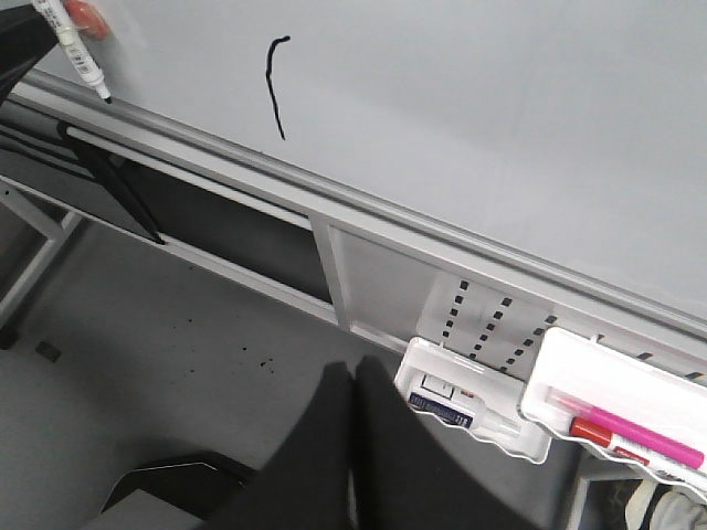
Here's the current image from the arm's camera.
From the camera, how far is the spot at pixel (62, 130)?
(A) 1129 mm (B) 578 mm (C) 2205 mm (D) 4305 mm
B
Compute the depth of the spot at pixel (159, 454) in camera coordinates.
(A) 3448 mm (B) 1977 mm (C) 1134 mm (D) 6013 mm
C
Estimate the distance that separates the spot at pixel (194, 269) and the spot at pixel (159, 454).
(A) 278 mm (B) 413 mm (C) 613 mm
B
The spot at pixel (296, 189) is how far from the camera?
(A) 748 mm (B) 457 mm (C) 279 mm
B
